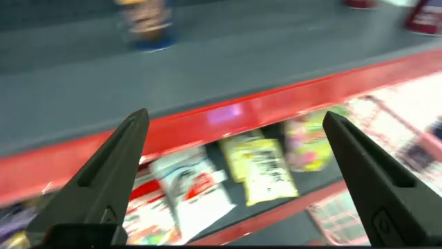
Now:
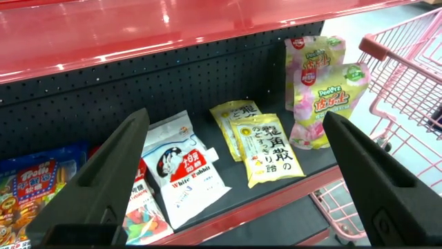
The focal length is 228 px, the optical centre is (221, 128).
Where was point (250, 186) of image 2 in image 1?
[250, 205]
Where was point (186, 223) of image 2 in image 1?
[198, 234]
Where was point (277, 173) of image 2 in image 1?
[274, 193]
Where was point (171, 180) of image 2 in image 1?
[185, 199]
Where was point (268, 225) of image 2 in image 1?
[266, 234]
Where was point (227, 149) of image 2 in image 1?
[229, 171]
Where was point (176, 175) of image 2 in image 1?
[189, 194]
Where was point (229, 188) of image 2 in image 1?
[235, 205]
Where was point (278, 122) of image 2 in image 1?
[276, 147]
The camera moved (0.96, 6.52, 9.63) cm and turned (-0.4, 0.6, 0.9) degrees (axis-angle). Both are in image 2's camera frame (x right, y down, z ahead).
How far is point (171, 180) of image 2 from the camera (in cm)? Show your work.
Same point in image 1: (185, 199)
Lens distortion: small
With the camera's turn undone = (185, 199) rotated by (0.4, -0.6, -0.9) degrees = (184, 198)
Parallax in y = 198 − 180 = 18 px
Pixels from centre = 198 − 128 = 70 px
Depth = (focal length × move down − pixels from centre × move ahead) ÷ parallax = (228 × 6.52 − 70 × 9.63) ÷ 18 = (1486.56 − 674.1) ÷ 18 = 812.46 ÷ 18 = 45.1 cm
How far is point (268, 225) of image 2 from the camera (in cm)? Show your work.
Same point in image 1: (266, 234)
Lens distortion: small
With the camera's turn undone = (266, 234) rotated by (0.4, -0.6, -0.9) degrees = (265, 231)
Parallax in y = 231 − 225 = 6 px, too small to triangulate
Depth by eye ≈ 81.8 cm
